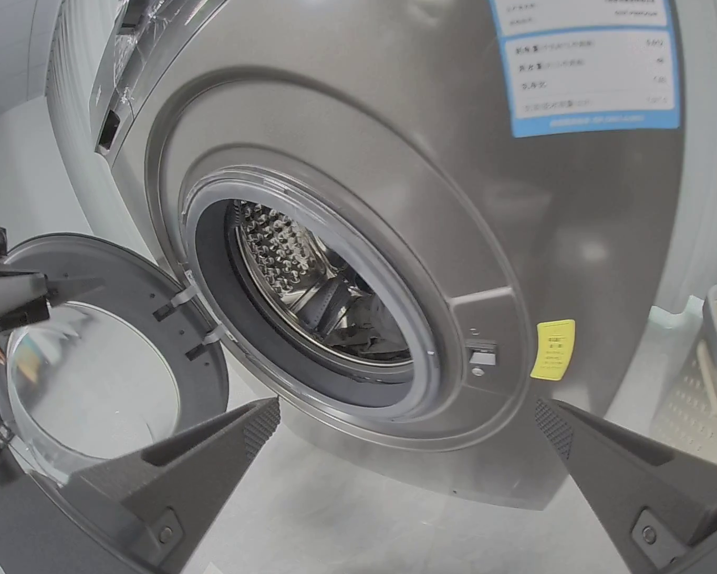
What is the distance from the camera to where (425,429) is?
29.4cm

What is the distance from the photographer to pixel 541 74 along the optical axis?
0.065m

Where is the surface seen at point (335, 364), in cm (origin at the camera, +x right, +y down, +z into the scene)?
(-3.7, 12.1, 42.7)

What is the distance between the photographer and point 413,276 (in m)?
0.165

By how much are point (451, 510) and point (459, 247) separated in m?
0.558

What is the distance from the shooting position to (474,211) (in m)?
0.114

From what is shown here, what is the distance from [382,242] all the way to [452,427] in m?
0.220

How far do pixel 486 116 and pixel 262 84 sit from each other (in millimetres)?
123

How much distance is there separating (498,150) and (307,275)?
0.567m

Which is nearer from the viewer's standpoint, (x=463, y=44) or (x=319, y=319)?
(x=463, y=44)

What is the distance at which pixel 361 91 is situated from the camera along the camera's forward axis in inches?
4.08

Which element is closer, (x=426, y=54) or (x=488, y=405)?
(x=426, y=54)

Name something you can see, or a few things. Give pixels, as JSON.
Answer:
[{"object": "open door", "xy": [96, 356]}]

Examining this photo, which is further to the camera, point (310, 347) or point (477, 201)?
point (310, 347)

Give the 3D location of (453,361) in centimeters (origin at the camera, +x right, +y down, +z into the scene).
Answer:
(7.0, 5.7, 19.3)

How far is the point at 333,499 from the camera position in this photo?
1.740 ft

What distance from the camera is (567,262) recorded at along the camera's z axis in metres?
0.102

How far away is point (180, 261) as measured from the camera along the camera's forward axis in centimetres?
36.4
